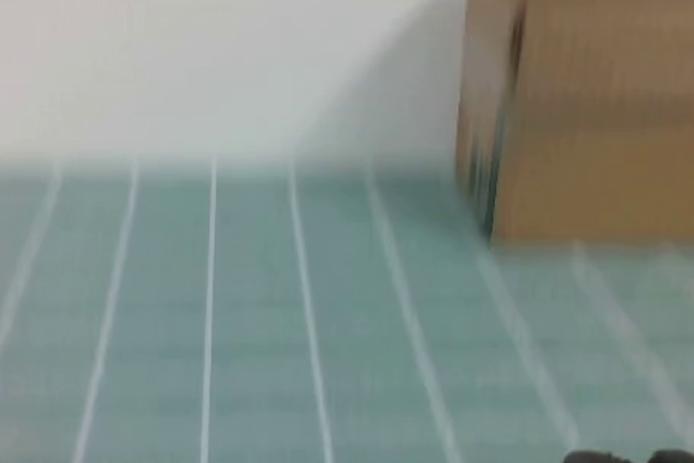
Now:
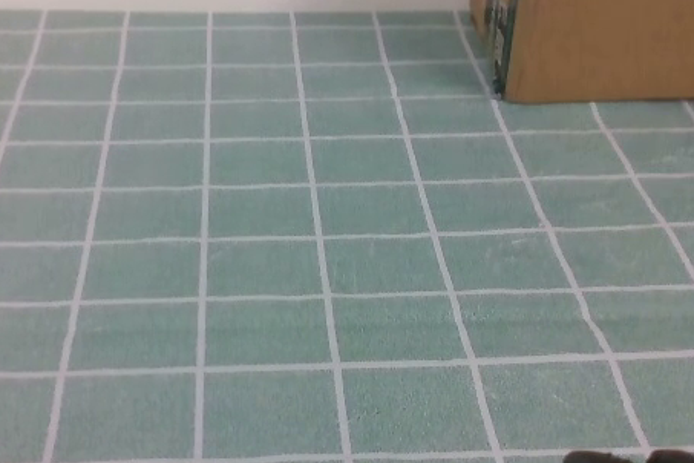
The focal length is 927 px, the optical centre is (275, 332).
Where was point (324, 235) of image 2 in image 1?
[320, 364]
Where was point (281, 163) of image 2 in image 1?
[280, 297]
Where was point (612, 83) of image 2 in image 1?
[592, 225]
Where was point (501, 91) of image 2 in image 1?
[488, 231]
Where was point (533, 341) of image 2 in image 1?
out of view
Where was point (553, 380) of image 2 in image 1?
out of view
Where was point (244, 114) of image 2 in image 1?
[245, 253]
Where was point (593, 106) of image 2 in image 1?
[576, 246]
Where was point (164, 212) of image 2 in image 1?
[168, 343]
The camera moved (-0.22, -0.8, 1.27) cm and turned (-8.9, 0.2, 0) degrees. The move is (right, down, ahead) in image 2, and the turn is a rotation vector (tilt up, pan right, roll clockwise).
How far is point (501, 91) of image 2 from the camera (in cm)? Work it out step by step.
In image 1: (488, 231)
Lens distortion: small
Corrected for the turn = (488, 231) rotated by (8.9, -0.2, 0) degrees = (491, 82)
Disparity in x = 491 − 501 = -10 px
Pixels from centre = 491 − 275 = 216 px
Depth = (focal length × move right − pixels from centre × move ahead) / disparity = (927 × (-0.22) − 216 × 1.27) / (-10) = (-203.94 − 274.32) / (-10) = -478.26 / (-10) = 47.8 cm
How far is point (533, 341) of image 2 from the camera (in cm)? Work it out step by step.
In image 1: out of view, so can't triangulate
Estimated depth ≈ 34.2 cm
